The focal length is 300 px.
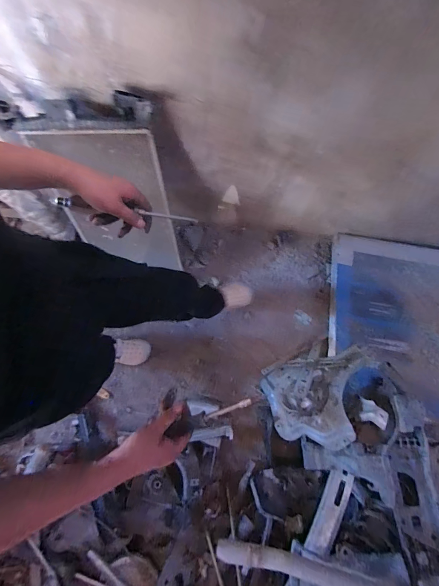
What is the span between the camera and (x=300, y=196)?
115.7 centimetres

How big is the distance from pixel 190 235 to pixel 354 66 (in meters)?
1.00

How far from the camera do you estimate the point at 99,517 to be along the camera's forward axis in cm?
115.2

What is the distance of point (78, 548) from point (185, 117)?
56.10 inches

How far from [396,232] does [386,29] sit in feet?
3.22

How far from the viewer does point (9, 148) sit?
367mm

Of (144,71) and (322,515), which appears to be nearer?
(144,71)

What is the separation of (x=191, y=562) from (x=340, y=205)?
141.2cm

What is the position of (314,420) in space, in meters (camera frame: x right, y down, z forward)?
(0.356, 0.469, 1.178)

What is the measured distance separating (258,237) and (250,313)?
1.241 ft

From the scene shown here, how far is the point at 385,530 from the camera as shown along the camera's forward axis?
110.9 cm

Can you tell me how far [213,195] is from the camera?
122.7cm

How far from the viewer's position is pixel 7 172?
1.253ft

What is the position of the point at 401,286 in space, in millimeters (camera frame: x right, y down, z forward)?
(878, -45, 1450)

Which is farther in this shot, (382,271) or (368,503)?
(382,271)

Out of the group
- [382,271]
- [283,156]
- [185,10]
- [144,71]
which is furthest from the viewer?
[382,271]

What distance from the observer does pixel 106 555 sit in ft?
3.65

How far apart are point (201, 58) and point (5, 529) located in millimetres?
841

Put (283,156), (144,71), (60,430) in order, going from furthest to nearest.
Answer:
1. (60,430)
2. (283,156)
3. (144,71)

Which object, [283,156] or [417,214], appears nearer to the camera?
[283,156]

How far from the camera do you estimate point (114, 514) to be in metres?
1.17

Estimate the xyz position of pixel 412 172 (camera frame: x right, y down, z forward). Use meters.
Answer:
(0.615, -0.390, 0.925)

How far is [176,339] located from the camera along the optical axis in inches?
56.19
